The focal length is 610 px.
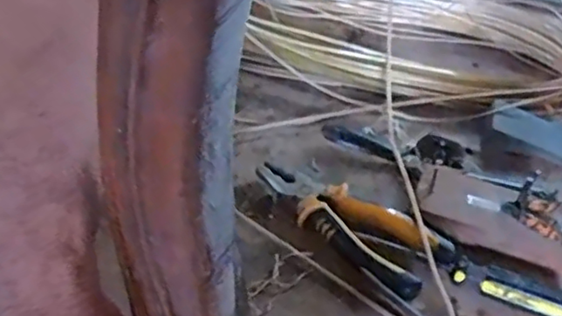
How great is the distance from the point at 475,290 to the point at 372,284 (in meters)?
0.075

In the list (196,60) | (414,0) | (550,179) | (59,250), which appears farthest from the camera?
(414,0)

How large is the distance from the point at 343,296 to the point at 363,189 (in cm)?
11.6

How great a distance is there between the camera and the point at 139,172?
0.200 meters

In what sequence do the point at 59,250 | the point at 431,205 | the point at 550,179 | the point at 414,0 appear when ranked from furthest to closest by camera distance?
the point at 414,0 → the point at 550,179 → the point at 431,205 → the point at 59,250

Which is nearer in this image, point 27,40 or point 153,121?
point 153,121

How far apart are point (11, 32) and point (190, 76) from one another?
0.088 metres

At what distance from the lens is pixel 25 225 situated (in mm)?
212

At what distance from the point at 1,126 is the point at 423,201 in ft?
1.109

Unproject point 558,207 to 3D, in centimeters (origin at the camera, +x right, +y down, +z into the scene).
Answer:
(21.7, 3.9, 47.6)

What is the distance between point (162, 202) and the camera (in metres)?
0.206

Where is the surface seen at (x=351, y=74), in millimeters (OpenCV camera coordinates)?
(69, -82, 599)

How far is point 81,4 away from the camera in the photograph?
0.232 m

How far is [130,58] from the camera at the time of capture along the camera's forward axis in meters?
0.176

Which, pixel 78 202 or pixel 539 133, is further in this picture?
pixel 539 133

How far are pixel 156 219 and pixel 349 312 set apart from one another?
240 millimetres

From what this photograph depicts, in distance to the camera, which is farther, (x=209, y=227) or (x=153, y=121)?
(x=209, y=227)

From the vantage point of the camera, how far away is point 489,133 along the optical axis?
1.875 feet

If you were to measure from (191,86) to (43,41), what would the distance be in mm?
78

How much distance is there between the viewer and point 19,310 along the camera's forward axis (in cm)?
20.8

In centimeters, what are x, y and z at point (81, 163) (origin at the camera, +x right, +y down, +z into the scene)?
(-7.4, 0.2, 22.6)

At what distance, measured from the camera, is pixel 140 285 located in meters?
0.230

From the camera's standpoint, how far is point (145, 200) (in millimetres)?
206
